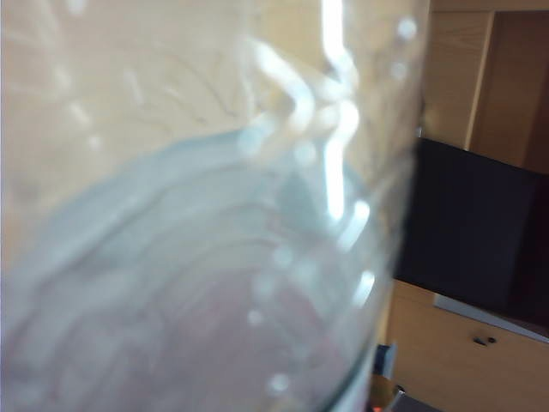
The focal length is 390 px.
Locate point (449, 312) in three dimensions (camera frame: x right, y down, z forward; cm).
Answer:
(63.6, 40.0, 146.4)

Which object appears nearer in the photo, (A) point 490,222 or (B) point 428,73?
(A) point 490,222

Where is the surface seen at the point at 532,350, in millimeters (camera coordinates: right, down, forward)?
(872, 503, 1347)

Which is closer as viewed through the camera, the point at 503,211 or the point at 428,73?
the point at 503,211

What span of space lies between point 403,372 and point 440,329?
0.304 metres

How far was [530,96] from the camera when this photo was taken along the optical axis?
1.366 metres

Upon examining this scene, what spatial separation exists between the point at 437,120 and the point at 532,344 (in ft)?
2.735

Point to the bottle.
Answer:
(214,257)

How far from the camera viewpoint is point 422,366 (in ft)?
5.270

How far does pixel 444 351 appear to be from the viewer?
152.6 cm

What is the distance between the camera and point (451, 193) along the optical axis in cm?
112.4

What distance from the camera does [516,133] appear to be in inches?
55.98

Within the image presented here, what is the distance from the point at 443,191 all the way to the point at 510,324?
60.6 centimetres

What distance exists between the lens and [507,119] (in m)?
1.423

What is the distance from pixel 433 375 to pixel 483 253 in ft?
2.536

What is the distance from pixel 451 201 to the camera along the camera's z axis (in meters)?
1.118

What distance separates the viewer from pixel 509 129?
1.431 meters

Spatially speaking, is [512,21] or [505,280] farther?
[512,21]
